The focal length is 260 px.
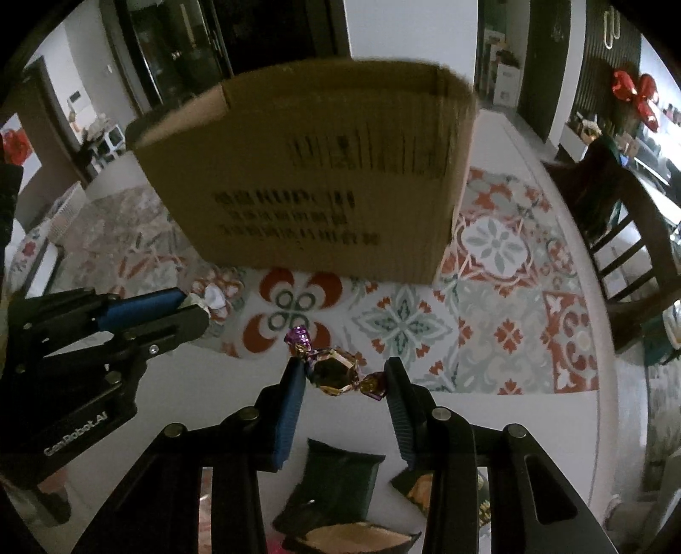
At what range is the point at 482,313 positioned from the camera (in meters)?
0.196

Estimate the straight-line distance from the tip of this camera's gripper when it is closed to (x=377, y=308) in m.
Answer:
0.087

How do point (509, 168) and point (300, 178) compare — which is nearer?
point (300, 178)

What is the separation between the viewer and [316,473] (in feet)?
0.460

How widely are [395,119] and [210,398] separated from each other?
22.6cm

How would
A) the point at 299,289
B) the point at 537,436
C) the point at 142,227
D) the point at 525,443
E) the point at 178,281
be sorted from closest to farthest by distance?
the point at 525,443
the point at 537,436
the point at 299,289
the point at 178,281
the point at 142,227

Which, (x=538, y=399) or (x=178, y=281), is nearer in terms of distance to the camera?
(x=538, y=399)

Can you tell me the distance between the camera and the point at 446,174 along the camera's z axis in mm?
115

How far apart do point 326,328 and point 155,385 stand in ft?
0.576

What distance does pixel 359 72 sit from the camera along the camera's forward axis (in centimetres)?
17.6

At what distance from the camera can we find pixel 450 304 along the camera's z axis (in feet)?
0.667

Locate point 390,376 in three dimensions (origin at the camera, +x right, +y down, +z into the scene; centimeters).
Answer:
(2.0, 3.5, 10.6)

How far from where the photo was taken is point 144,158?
0.430 feet

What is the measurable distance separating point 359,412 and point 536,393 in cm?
14.1

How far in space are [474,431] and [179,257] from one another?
326mm

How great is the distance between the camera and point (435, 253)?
0.558 ft

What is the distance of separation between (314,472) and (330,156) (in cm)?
18.7

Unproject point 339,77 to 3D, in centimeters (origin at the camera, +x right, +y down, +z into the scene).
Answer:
(-0.5, -20.1, 18.3)

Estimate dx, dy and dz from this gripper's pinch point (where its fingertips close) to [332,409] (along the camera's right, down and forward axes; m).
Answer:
(-0.010, 0.045, 0.043)

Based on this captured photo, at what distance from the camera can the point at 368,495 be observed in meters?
0.133

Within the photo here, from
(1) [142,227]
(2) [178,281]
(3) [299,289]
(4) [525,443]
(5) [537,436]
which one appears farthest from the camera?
(1) [142,227]

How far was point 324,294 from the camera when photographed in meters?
0.221

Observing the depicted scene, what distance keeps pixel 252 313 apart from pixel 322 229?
10.0 centimetres

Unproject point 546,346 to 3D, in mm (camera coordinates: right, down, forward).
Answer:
(172, 45, 171)

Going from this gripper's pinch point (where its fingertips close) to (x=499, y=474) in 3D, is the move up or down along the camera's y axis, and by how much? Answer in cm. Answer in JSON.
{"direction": "down", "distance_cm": 1.7}

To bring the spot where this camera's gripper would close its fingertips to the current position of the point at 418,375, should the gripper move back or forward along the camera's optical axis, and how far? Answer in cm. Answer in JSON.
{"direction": "forward", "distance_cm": 4.9}

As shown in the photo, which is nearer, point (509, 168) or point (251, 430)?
point (251, 430)
